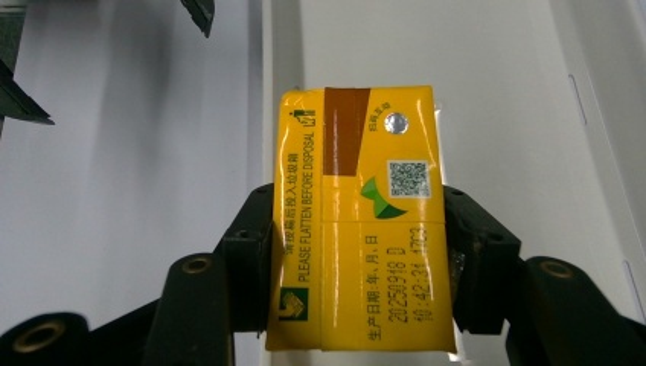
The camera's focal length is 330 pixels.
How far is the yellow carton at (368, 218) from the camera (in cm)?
8.0
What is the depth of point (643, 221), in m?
0.177
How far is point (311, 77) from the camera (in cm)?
21.4
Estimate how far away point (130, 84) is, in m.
0.214
